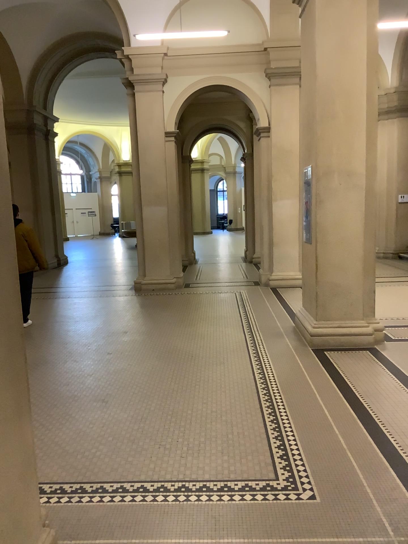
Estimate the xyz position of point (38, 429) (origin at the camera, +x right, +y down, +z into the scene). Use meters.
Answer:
(-1.24, 1.23, 3.40)

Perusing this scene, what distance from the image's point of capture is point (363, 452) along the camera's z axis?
2.94 metres

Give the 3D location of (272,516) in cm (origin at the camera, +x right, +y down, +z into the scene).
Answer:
(36, 132, 238)

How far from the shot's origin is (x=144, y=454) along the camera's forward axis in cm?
301

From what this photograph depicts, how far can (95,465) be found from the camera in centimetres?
289

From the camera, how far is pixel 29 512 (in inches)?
73.2

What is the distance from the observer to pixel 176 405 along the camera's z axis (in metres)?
3.75

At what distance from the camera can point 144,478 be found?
2744 mm

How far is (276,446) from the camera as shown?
3055mm

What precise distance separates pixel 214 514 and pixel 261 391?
1637mm

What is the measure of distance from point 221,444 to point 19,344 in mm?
1805

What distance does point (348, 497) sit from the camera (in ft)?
8.22

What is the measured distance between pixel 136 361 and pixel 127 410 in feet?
3.84

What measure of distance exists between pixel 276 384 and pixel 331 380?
1.69 feet

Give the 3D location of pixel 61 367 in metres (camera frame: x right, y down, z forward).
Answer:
(-1.47, 1.05, 4.68)

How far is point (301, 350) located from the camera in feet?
16.2
